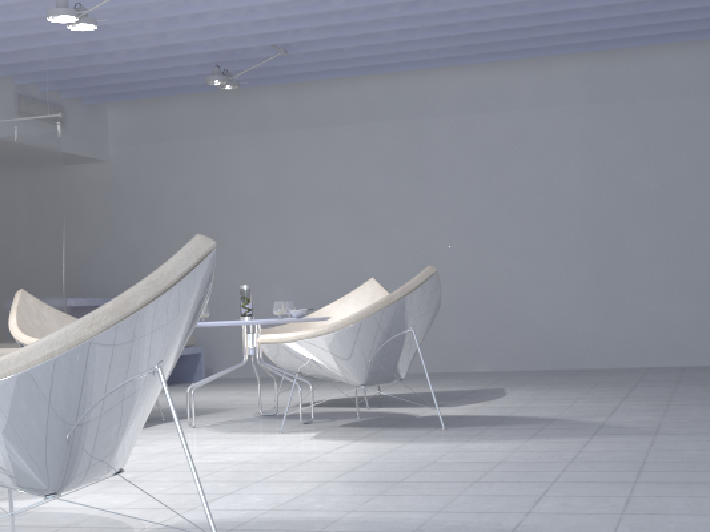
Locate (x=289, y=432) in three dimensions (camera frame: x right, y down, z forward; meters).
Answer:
(-0.31, 0.79, 5.54)

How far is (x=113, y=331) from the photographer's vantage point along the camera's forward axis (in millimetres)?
2385

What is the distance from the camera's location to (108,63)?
8711 mm

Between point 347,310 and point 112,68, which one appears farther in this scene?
point 112,68

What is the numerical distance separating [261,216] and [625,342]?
327 centimetres

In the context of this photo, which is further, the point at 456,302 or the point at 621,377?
the point at 456,302

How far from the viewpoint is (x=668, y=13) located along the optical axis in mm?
8233

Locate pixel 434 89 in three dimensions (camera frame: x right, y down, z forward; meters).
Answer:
(0.66, -1.47, 9.89)

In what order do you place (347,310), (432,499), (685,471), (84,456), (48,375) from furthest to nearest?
(347,310) → (685,471) → (432,499) → (84,456) → (48,375)

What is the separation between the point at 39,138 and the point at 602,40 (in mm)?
4241

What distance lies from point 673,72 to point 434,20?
2371mm

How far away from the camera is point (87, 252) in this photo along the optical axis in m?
10.8

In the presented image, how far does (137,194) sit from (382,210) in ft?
7.55

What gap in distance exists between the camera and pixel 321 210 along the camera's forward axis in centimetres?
1015

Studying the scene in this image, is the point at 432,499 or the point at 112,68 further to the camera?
the point at 112,68

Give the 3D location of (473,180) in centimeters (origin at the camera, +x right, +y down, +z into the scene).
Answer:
(98, -71, 977)

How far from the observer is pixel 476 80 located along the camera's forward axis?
9.78 meters

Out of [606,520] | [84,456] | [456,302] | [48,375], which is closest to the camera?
[48,375]

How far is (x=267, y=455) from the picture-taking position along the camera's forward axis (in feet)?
15.5

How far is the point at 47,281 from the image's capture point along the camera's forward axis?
7.99m

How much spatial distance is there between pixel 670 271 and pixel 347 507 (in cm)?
643

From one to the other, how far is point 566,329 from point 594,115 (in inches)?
68.1

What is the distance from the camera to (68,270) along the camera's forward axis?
1086 centimetres
